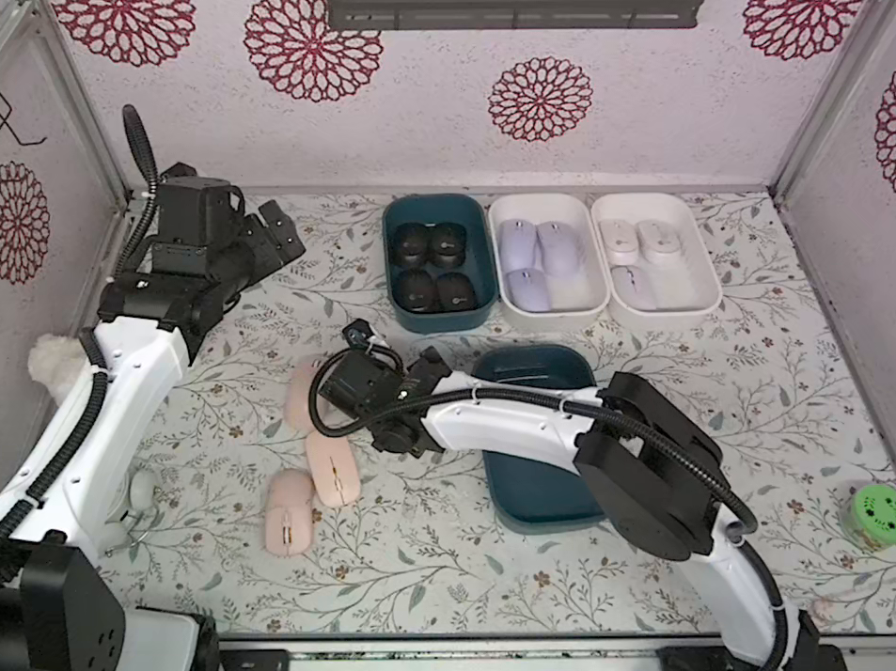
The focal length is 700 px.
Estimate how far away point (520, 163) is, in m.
1.25
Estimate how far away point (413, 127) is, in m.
1.18
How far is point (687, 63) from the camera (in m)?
1.09
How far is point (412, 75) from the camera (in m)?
1.11
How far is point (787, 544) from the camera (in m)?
0.85
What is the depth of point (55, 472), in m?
0.44
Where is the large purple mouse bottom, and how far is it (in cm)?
(562, 245), 112.1 cm
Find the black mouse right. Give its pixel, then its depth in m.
(406, 241), 1.130 m
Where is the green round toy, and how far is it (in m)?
(880, 515), 0.830 m
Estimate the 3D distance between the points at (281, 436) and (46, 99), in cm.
62.3
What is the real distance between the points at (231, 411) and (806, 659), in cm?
71.8
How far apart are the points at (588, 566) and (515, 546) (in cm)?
8.8
